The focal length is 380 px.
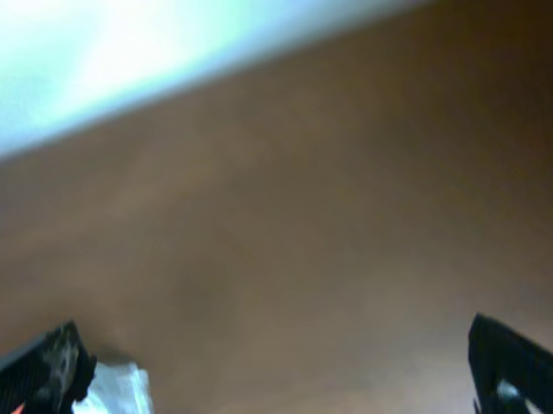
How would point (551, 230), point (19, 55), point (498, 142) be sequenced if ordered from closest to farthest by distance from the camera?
point (19, 55)
point (551, 230)
point (498, 142)

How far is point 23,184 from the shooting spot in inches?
18.15

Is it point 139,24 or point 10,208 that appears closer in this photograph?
point 139,24

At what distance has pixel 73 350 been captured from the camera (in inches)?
3.39

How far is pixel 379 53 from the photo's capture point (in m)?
0.470

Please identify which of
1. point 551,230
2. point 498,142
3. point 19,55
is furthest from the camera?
point 498,142

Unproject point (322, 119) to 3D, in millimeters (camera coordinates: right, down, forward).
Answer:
(54, -106, 454)

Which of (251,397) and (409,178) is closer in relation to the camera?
(251,397)

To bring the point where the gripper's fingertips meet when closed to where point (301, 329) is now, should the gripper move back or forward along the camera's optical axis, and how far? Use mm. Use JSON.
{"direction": "forward", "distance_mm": 301}

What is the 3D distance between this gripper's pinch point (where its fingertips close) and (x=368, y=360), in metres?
0.329

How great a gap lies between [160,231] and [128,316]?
10.1 centimetres

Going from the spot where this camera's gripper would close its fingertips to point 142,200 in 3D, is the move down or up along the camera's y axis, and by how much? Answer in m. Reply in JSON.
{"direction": "up", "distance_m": 0.042}

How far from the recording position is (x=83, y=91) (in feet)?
1.455

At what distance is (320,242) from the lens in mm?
417

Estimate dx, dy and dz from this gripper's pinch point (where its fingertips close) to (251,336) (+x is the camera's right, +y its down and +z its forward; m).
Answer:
(-0.022, 0.104, 0.303)

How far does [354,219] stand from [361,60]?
0.669ft

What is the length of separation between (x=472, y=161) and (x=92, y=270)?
0.454 m

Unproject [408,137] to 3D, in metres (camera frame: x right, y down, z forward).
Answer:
(0.153, -0.081, 0.440)

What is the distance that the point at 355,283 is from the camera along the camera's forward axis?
404 millimetres

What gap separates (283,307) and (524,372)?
34.7 cm

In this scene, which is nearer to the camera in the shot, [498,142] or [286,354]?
[286,354]

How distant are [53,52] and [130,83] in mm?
98

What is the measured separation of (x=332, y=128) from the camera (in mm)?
450

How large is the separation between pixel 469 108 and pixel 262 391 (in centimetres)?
39.3

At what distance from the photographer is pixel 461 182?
42.3cm

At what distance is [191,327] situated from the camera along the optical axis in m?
0.404

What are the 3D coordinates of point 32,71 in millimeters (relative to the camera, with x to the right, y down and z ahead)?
(-264, -146, 389)
